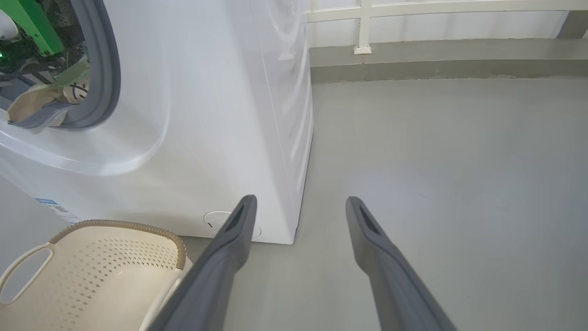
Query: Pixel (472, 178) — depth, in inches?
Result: Maybe 20.0 inches.
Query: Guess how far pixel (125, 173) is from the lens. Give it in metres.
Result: Around 0.329 metres.
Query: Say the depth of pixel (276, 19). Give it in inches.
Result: About 10.6 inches from the camera.
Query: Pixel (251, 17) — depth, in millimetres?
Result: Looks like 195 millimetres.
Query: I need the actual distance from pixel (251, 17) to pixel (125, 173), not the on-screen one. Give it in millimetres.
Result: About 292 millimetres.
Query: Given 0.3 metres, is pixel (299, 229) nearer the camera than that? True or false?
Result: False
